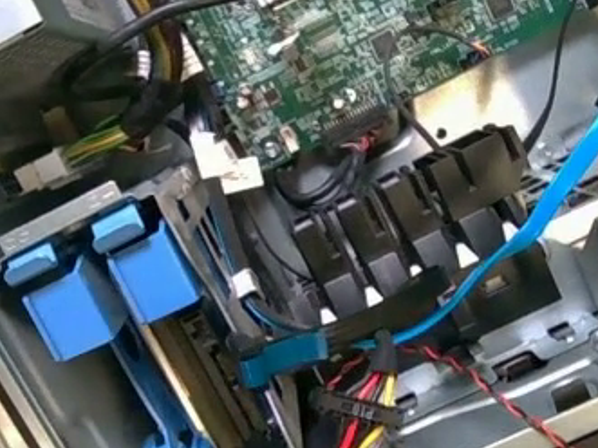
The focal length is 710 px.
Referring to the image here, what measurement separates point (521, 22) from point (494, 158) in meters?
0.102

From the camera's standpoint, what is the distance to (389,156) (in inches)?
14.77

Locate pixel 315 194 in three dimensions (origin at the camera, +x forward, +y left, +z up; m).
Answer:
(0.353, -0.007, 0.015)

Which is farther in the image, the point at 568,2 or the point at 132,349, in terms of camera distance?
the point at 568,2

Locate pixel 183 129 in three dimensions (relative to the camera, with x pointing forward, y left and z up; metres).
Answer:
(0.340, 0.056, 0.046)

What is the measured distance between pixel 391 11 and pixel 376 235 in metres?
0.123

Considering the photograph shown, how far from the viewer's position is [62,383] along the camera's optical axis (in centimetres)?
25.1

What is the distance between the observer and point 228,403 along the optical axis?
0.244 m

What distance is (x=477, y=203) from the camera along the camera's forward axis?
0.294m

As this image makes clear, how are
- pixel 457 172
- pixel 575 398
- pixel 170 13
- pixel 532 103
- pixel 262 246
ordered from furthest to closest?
pixel 532 103 → pixel 262 246 → pixel 457 172 → pixel 170 13 → pixel 575 398

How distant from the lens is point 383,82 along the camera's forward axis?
357 mm

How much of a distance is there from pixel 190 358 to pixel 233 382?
1.7 cm

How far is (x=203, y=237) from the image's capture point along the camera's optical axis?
0.895 ft

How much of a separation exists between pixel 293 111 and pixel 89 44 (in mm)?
120

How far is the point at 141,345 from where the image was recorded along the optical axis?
0.900ft

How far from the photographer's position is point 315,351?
0.649 feet

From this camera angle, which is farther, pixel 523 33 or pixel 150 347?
pixel 523 33
